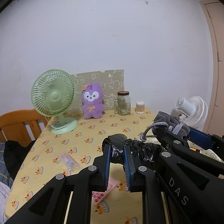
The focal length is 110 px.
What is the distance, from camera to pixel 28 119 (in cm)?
65.4

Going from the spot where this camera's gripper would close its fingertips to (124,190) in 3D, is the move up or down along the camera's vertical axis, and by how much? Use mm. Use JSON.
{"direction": "down", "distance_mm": 160}

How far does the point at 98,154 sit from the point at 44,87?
350 millimetres

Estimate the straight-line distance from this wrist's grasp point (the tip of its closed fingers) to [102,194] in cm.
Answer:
18.1

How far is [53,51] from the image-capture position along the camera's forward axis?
55.1 cm

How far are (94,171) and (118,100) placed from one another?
0.585 metres

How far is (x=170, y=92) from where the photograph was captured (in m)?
0.777

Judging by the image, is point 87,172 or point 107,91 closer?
point 87,172

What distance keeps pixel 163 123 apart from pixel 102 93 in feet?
1.857

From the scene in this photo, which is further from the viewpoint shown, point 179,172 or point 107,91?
point 107,91

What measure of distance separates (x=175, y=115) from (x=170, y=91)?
238 mm

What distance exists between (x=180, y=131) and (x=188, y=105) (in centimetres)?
71.7

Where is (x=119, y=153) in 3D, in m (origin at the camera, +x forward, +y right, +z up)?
(0.104, 0.007, -0.043)

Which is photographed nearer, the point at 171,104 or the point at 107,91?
the point at 107,91

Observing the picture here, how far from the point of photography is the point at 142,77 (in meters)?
0.709

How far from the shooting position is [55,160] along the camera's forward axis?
0.333 metres

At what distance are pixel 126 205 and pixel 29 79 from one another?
35.08 inches

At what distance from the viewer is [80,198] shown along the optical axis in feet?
0.139

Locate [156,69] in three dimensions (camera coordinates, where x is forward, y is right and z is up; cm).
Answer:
(69.5, 32.5, 32.5)

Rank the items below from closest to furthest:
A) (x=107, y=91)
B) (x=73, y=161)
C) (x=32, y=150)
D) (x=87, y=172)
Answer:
(x=87, y=172) < (x=73, y=161) < (x=32, y=150) < (x=107, y=91)

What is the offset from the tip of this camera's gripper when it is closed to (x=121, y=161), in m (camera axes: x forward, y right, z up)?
(-0.025, 0.005, -0.006)

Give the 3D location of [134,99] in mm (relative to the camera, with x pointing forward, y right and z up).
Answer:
(762, 161, 92)

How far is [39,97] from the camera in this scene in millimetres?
374

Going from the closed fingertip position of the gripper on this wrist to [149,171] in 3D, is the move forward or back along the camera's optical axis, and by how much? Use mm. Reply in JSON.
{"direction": "back", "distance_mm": 63}

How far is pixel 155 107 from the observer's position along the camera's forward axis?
0.808m

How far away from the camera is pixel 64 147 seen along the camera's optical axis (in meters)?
0.403

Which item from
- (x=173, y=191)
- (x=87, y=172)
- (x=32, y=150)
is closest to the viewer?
(x=173, y=191)
